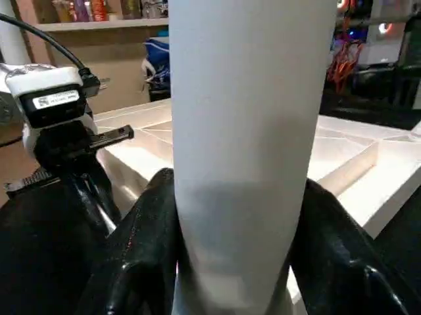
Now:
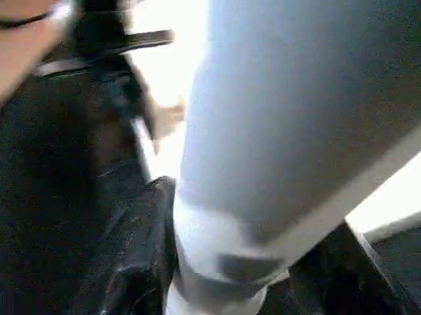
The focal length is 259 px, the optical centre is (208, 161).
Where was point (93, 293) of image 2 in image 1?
on the gripper
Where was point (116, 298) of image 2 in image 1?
on the gripper
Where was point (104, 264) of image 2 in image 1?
on the gripper
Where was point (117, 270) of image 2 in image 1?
on the gripper
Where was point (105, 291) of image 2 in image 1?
on the gripper
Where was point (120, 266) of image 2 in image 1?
on the gripper
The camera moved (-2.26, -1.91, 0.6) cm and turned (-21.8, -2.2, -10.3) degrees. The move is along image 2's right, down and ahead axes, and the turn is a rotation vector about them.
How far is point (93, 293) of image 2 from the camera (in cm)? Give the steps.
Match in image 1: it moves with the camera, so can't triangulate
Estimated depth ≈ 5.5 cm
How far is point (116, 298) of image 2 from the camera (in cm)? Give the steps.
Match in image 1: it moves with the camera, so can't triangulate
Estimated depth ≈ 5.3 cm
